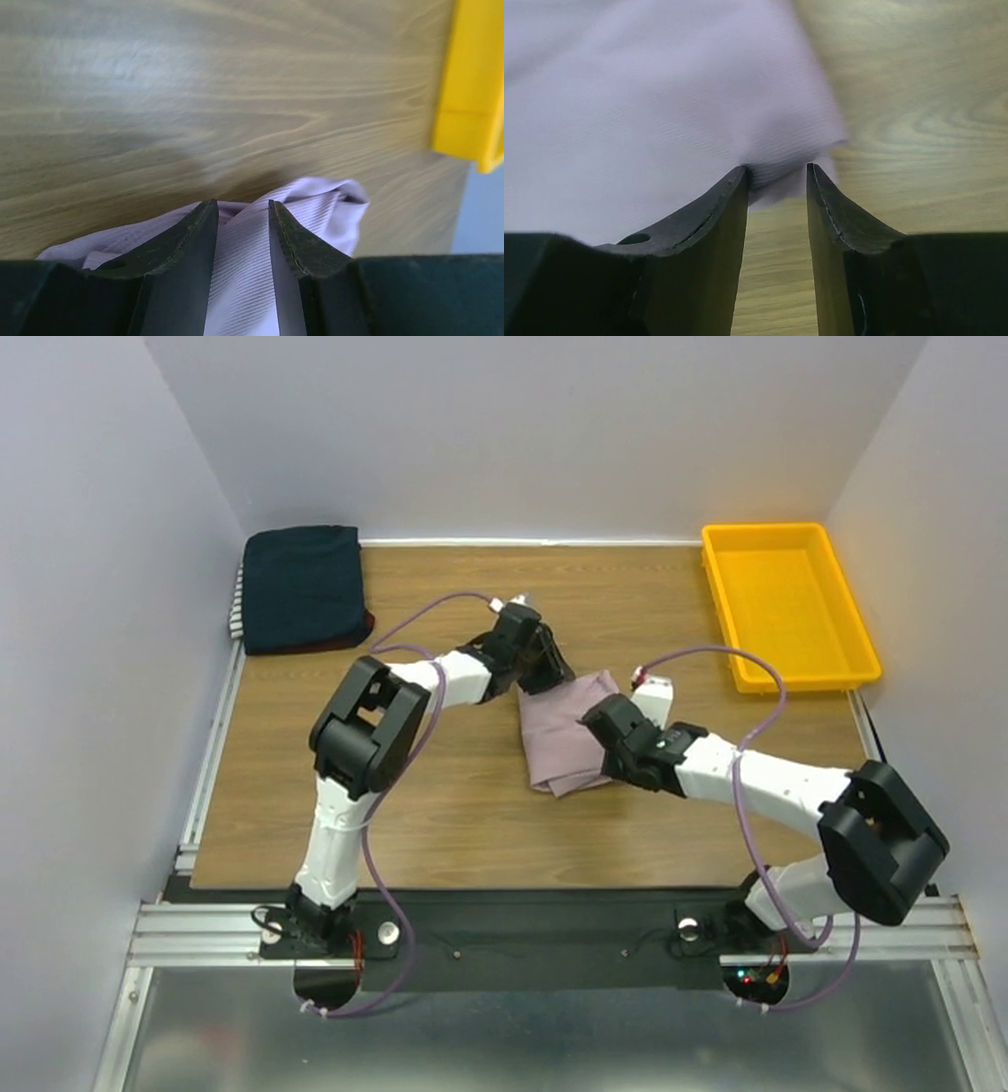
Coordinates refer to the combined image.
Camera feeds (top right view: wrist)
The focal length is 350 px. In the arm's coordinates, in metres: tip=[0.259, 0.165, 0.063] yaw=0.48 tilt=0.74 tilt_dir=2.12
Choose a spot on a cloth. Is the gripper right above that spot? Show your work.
Cloth: pixel (637, 46)
Spot straight below the gripper: (780, 166)
Gap right in the picture ≈ -0.068 m
Gap up in the picture ≈ 0.057 m
Picture right, in the arm's axes = (cos(yaw), sin(yaw)) = (cos(0.48), sin(0.48)) = (0.887, 0.462)
Picture up, in the arm's axes = (-sin(yaw), cos(yaw)) = (-0.462, 0.887)
Move = gap right × picture right + gap up × picture up = -0.068 × (0.887, 0.462) + 0.057 × (-0.462, 0.887) = (-0.087, 0.019) m
Target = tip + move = (0.259, 0.165) + (-0.087, 0.019) = (0.172, 0.184) m
Length of the move = √((-0.087)² + 0.019²) = 0.089 m
Lined up (within 0.02 m)? 0.089 ≥ 0.02, so no
